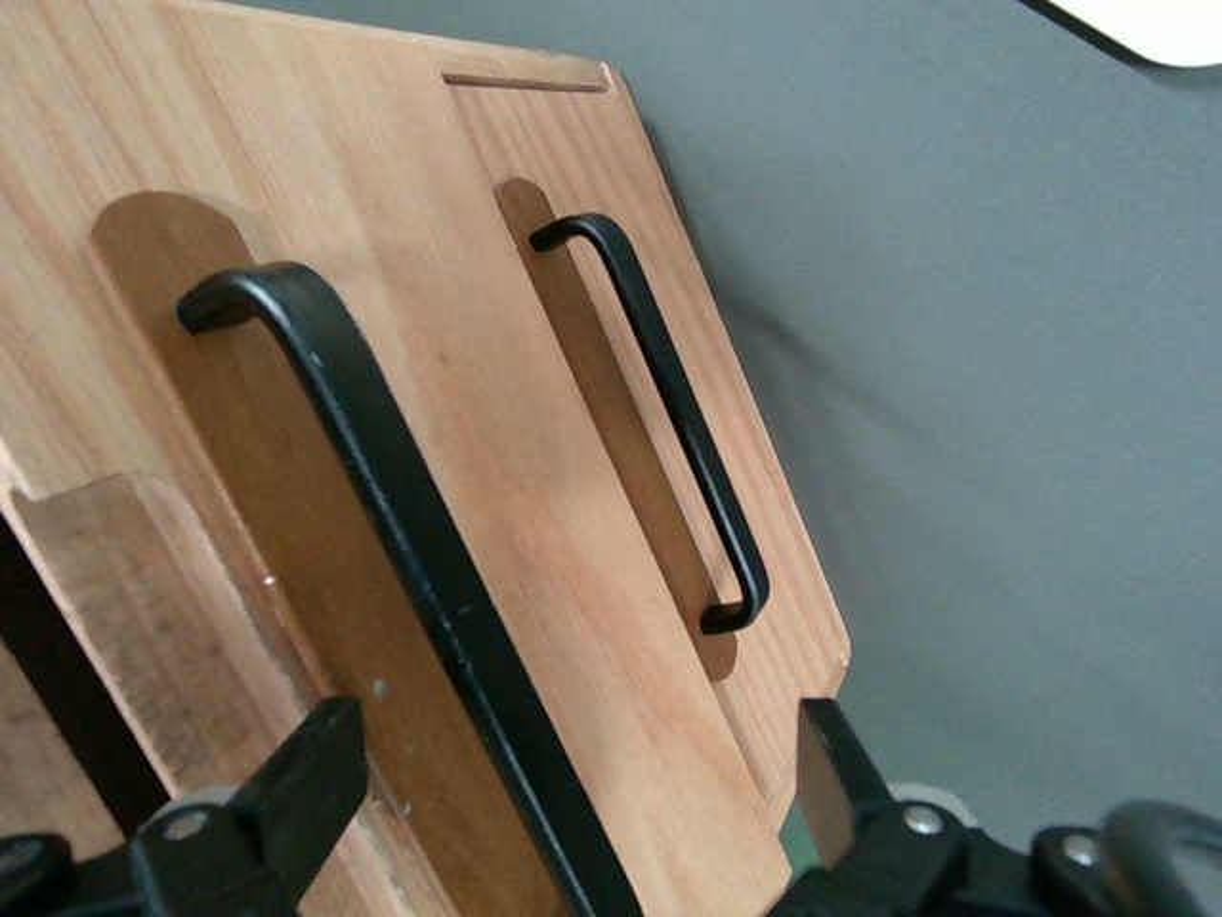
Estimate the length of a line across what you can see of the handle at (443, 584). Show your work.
Physical span: about 12.9 cm
Opposite edges: (234, 272), (592, 807)
Span in pixels = sqrt((592 - 234)^2 + (807 - 272)^2) = 644 px
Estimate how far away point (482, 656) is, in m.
0.143
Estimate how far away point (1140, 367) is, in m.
0.302
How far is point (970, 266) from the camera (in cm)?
32.0
